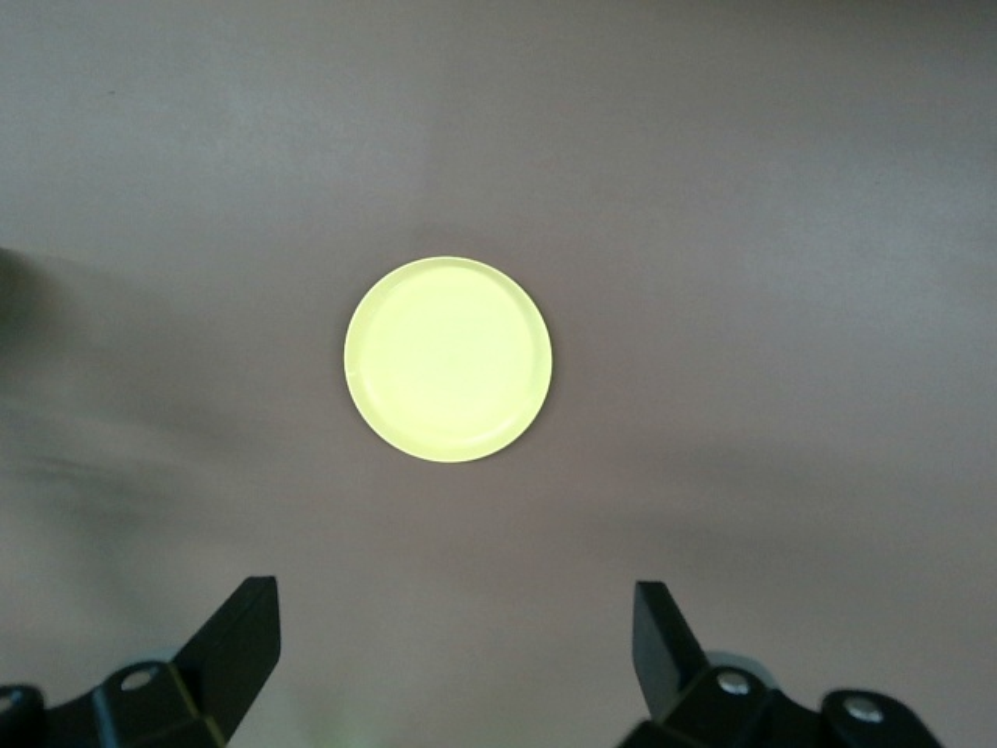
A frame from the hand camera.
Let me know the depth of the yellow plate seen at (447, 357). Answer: 21.6 inches.
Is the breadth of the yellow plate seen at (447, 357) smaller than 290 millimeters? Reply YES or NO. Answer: YES.
